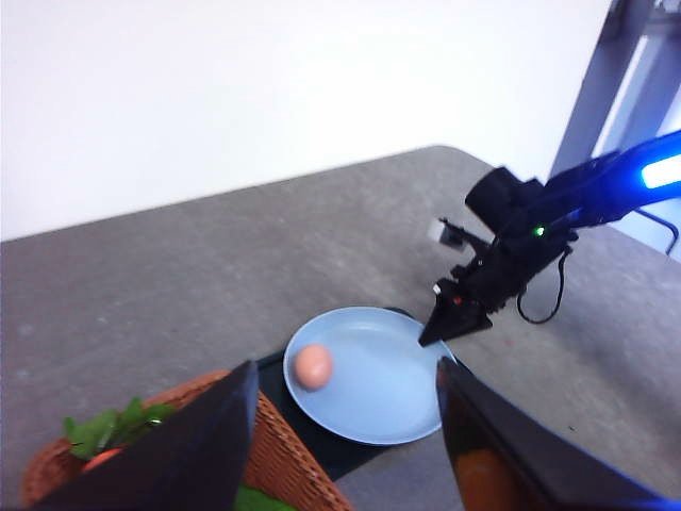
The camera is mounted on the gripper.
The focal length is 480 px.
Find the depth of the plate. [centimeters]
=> 56.5 cm
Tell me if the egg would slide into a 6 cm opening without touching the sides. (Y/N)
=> Y
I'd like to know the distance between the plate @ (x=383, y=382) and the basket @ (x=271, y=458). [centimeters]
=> 17.4 cm
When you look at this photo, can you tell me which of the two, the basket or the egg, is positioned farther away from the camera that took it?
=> The egg
